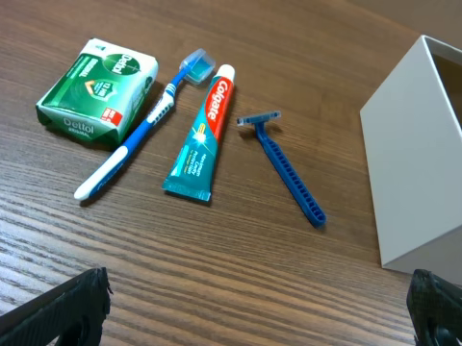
1. 10 centimeters forward along the gripper axis — would that still leave it short of the blue toothbrush @ <194, 70>? Answer yes or no.
Yes.
2. How far forward until the jaws are level with the toothpaste tube @ <188, 183>?
Approximately 13.0 centimeters.
3. Tell me the sideways distance I'd have to cover to line up with the blue toothbrush @ <194, 70>.
6.2 centimeters left.
4. How far to the side of the end effector does the toothpaste tube @ <188, 183> lie?
5.2 centimeters left.
